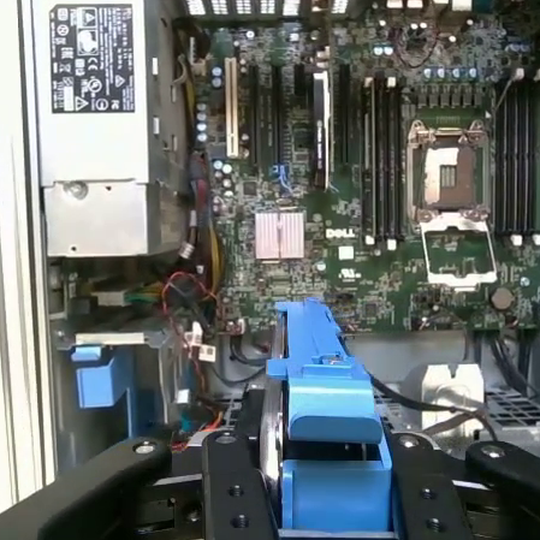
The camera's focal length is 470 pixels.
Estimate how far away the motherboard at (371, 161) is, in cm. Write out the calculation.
Physical size ≈ 29.7 cm
Edges: (368, 8), (376, 331)
Size in pixels = sqrt((376 - 368)^2 + (331 - 8)^2) = 323 px
Distance = focal length * physical size / size in pixels = 470 * 29.7 / 323 = 43.2 cm
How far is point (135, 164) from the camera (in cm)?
28.6
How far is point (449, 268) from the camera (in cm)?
44.3
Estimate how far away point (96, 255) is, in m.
0.291
